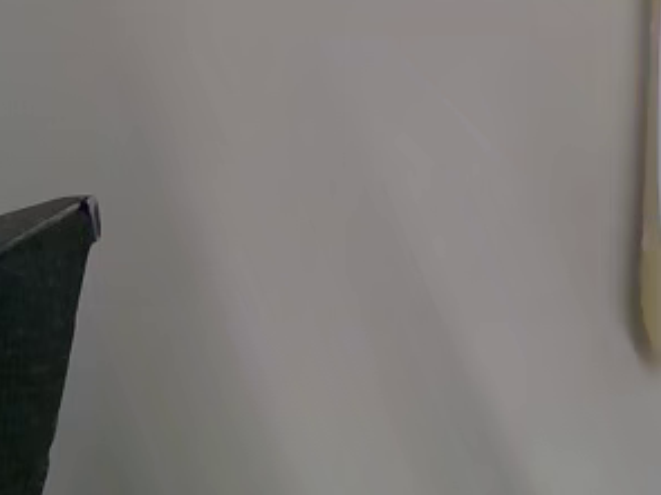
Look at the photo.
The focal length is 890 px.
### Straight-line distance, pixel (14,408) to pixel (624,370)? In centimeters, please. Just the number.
13.7

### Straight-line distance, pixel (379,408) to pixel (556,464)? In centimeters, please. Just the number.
3.7

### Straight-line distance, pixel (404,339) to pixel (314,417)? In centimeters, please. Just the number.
2.5

